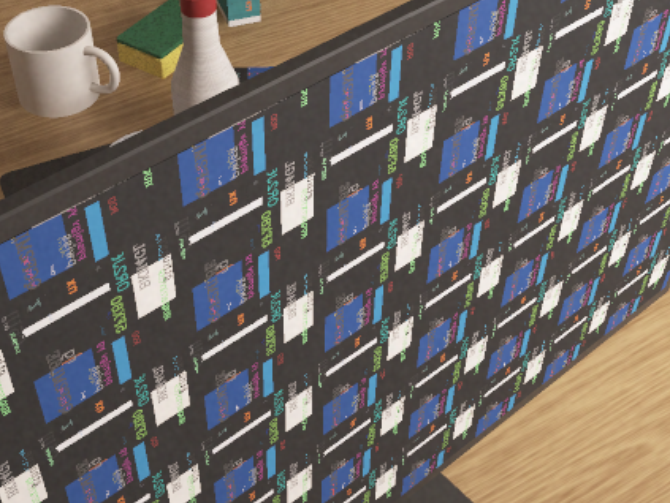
Which is at a greater distance from the camera, the monitor at (239, 340) or the point at (566, 350)? Answer in a sentence.

Out of the monitor at (239, 340) and the point at (566, 350), the one further from the camera is the point at (566, 350).

Report the depth value at the sponge at (154, 40). Answer in a sentence.

Along the camera's viewing axis, the sponge at (154, 40) is 113.0 cm out.

Work out how far the mug at (59, 70) is from the camera's viewpoint. Answer in a sentence.

The mug at (59, 70) appears at a camera distance of 104.4 cm.

